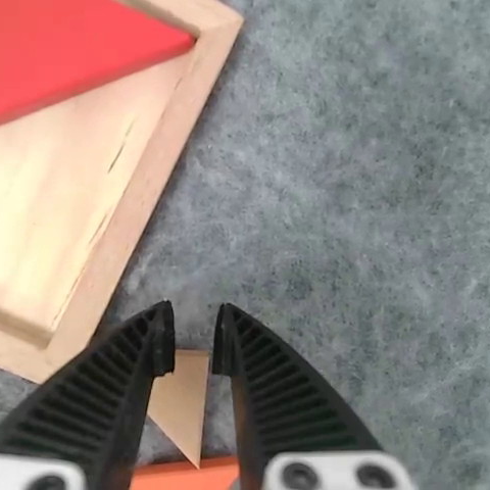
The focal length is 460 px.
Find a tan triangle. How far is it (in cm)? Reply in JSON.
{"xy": [176, 408], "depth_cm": 14.1}
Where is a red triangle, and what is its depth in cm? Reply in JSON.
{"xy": [8, 58], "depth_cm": 12.9}
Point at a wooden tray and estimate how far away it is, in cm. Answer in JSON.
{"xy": [8, 227], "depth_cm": 13.8}
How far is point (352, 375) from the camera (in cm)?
15.3
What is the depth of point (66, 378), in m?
0.095
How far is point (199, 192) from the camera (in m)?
0.145
